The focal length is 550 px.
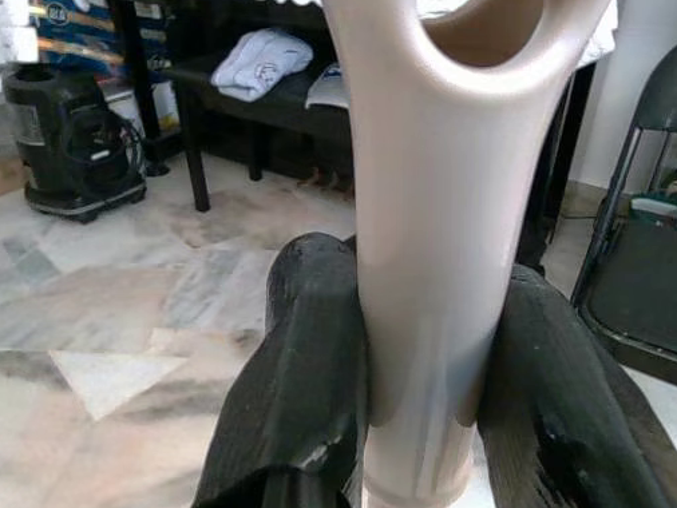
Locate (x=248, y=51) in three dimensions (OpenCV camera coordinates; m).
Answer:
(-0.207, -0.467, 1.253)

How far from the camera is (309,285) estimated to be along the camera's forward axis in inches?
3.13

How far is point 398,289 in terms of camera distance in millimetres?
69

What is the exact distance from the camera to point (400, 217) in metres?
0.063

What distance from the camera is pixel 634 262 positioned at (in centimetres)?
79.1

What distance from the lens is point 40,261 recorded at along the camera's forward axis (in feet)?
4.607

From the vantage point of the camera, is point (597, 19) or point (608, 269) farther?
point (608, 269)

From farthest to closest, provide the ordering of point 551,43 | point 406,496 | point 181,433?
point 181,433 > point 406,496 > point 551,43

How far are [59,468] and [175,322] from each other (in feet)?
1.181

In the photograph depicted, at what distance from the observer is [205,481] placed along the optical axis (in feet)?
0.205

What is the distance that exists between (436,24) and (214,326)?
3.878 ft

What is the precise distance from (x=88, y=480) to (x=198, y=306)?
16.94 inches

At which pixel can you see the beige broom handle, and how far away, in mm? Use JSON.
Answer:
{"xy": [426, 256], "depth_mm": 64}

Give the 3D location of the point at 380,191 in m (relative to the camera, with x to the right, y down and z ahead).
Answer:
(0.005, -0.007, 0.063)

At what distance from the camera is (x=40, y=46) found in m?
1.479

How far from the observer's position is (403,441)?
8.7cm

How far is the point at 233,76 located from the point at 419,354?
1243 millimetres

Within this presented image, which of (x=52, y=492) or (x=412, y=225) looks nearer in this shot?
(x=412, y=225)
